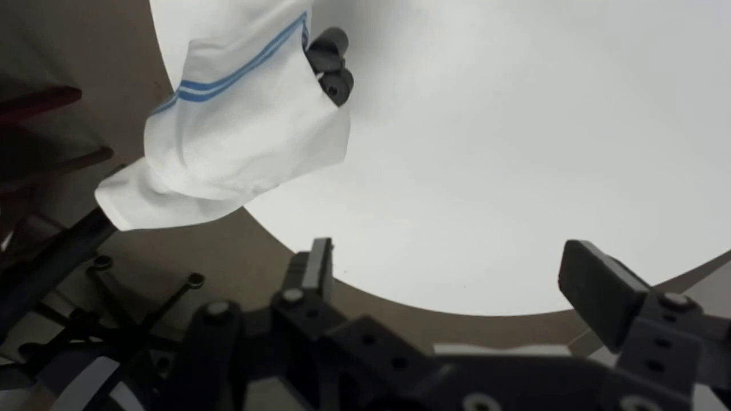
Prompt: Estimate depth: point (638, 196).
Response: Roughly 60.4 cm from the viewpoint.

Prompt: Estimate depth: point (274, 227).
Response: Roughly 72.0 cm from the viewpoint.

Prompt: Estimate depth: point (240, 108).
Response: Roughly 32.9 cm from the viewpoint.

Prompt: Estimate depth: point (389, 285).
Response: Roughly 76.3 cm from the viewpoint.

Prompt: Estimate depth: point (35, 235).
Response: Roughly 180.5 cm from the viewpoint.

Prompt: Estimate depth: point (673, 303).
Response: Roughly 11.5 cm from the viewpoint.

